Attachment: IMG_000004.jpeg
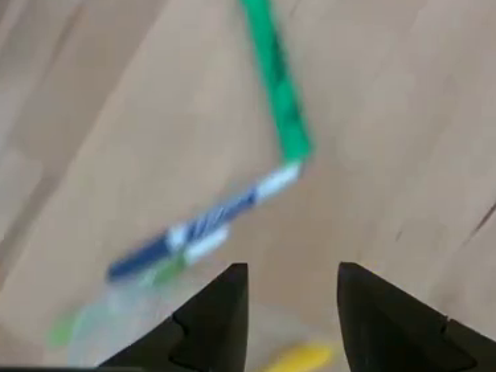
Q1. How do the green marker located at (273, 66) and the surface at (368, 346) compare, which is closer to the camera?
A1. The surface at (368, 346).

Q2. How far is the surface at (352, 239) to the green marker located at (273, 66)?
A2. Around 4.8 in.

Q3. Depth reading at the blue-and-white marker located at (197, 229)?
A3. Around 11.0 in.

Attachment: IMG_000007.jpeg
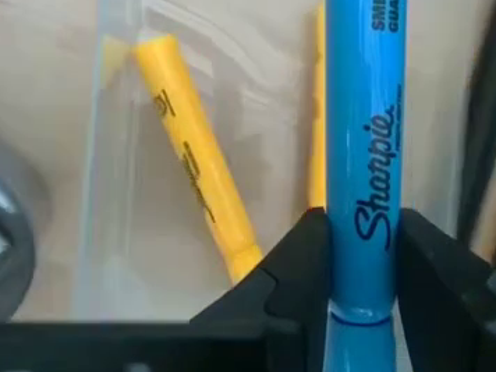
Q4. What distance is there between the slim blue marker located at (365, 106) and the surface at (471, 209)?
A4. Around 6.9 in.

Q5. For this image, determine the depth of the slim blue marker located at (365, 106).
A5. Around 3.4 in.

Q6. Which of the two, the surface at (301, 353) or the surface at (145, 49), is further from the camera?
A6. The surface at (145, 49).

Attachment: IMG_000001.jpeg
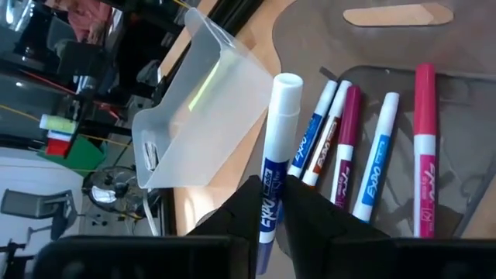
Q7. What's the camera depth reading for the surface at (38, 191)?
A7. Around 124.6 in.

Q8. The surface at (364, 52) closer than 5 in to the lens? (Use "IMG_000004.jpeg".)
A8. No.

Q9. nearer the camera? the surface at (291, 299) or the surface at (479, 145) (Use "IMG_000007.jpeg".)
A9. The surface at (291, 299).

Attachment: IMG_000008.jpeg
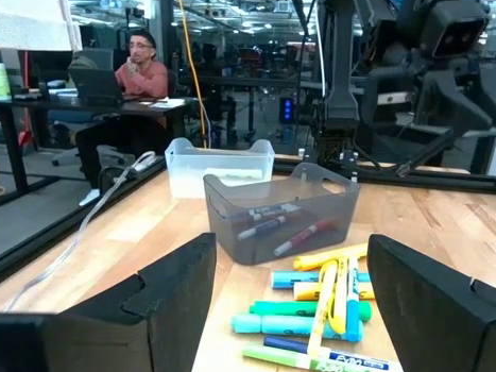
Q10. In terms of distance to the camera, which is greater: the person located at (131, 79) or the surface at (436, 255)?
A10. The person located at (131, 79).

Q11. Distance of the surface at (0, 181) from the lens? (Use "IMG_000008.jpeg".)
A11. Around 117.3 in.

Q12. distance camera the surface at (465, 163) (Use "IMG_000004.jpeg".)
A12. Around 10.8 in.

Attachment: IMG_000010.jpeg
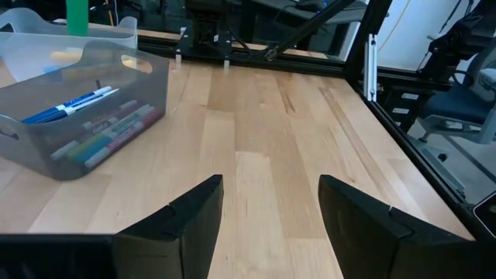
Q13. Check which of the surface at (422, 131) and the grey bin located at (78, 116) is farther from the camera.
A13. The surface at (422, 131).

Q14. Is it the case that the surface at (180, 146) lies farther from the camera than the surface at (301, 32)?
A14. No.

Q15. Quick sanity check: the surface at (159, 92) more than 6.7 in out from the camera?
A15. Yes.

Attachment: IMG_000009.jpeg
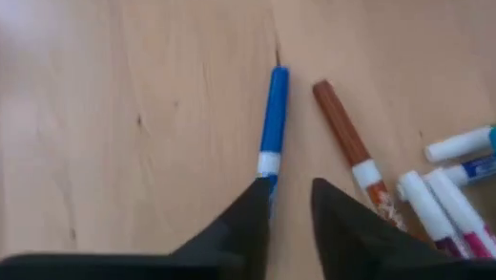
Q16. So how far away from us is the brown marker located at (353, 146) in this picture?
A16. Around 5.9 in.

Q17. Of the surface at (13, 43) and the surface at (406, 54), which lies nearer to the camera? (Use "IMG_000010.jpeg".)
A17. The surface at (13, 43).

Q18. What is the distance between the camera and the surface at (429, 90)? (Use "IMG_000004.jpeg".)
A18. Around 10.7 in.

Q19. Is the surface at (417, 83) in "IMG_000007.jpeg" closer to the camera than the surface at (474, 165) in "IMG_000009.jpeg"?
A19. No.

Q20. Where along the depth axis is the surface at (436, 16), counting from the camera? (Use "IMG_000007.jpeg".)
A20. Around 9.0 in.

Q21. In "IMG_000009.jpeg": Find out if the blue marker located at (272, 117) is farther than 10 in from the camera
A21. No.

